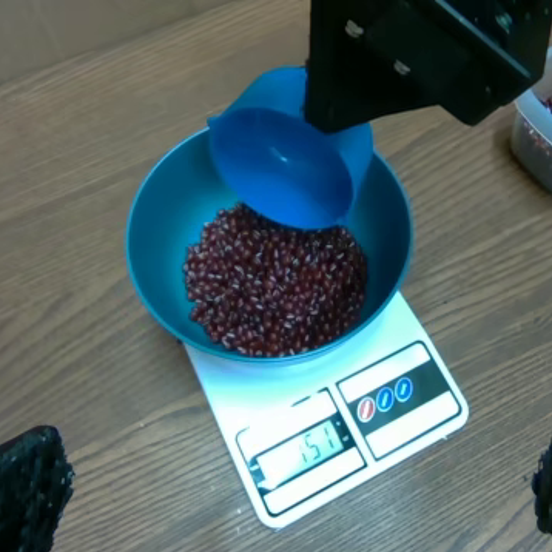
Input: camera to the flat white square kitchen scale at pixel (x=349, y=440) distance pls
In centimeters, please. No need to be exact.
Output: Looking through the camera, the flat white square kitchen scale at pixel (x=349, y=440) is about 32 cm away.
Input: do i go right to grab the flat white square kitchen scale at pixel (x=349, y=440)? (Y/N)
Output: Y.
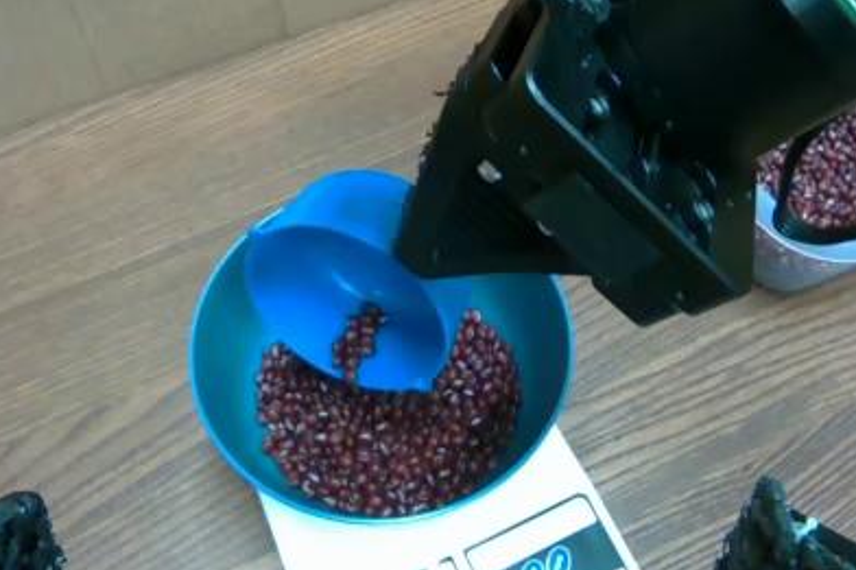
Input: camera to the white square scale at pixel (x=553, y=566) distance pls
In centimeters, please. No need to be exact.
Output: Looking through the camera, the white square scale at pixel (x=553, y=566) is about 34 cm away.
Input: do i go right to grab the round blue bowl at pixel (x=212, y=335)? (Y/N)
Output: N.
